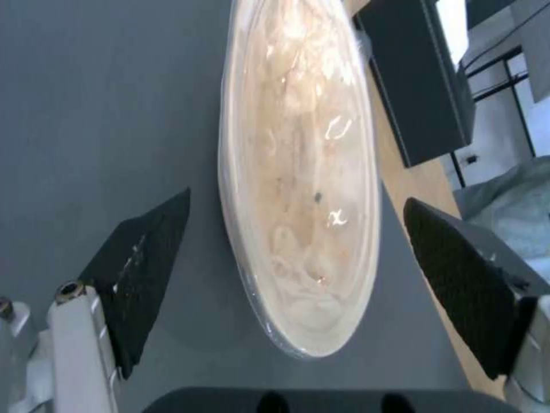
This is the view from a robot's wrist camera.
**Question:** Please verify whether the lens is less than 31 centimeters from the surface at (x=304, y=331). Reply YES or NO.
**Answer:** YES

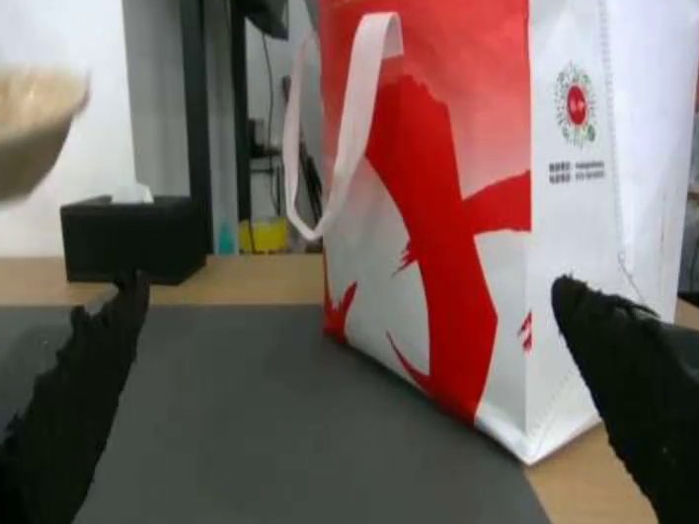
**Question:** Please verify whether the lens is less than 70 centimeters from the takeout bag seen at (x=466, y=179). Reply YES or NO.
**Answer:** YES

